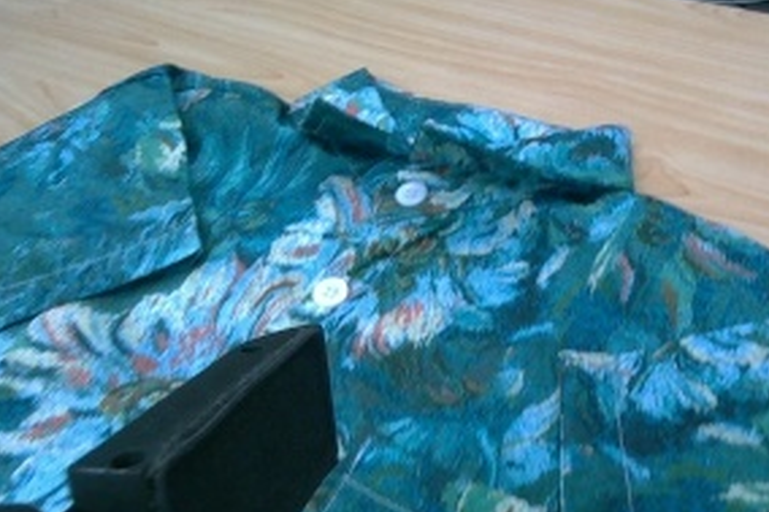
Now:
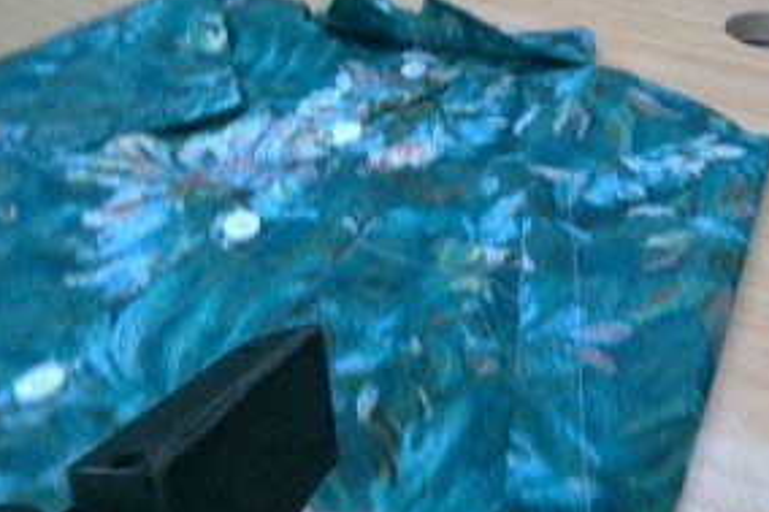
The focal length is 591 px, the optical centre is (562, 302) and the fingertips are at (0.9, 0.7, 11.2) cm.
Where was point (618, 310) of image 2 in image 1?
out of view
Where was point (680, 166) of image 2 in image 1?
[762, 362]
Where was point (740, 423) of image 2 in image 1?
out of view
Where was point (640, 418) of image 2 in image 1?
out of view
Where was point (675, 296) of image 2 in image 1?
out of view
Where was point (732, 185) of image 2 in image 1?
out of view
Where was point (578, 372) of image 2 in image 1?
out of view
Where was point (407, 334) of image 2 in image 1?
out of view
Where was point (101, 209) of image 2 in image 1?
[18, 430]
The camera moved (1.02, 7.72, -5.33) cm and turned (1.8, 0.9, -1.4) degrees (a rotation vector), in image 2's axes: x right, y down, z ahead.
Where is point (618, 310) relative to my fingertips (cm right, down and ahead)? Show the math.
Same point in image 1: out of view, so can't triangulate
Depth ≈ 18.7 cm
Right of the camera = (x - centre x) · depth / focal length = (618 - 562) · 18.7 / 591 = 1.8 cm
Down from the camera = (y - centre y) · depth / focal length = (310 - 302) · 18.7 / 591 = 0.3 cm
From the fingertips = (right, down, depth) - fingertips = (1.8, 0.3, 18.7) - (0.9, 0.7, 11.2) = (0.9, -0.4, 7.5) cm
Is that point where the fingertips would close? no
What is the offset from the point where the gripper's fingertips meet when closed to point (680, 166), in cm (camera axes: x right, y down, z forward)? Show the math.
Same point in image 1: (762, 362)
Lens distortion: small
With the camera's turn undone = (762, 362) rotated by (-1.8, -0.9, 1.4) degrees = (751, 385)
Parallax in y = 385 - 166 = 219 px
Pixels from centre = 385 - 302 = 83 px
Depth = (focal length · move down - pixels from centre · move ahead) / parallax = (591 · 7.72 - 83 · (-5.33)) / 219 = (4562.52 - (-442.39)) / 219 = 5004.91 / 219 = 22.9 cm
Right of the camera = (x - centre x) · depth / focal length = (680 - 562) · 22.9 / 591 = 4.6 cm
Down from the camera = (y - centre y) · depth / focal length = (166 - 302) · 22.9 / 591 = -5.3 cm
From the fingertips = (right, down, depth) - fingertips = (4.6, -5.3, 22.9) - (0.9, 0.7, 11.2) = (3.7, -6.0, 11.7) cm
Is that point where the fingertips would close? no
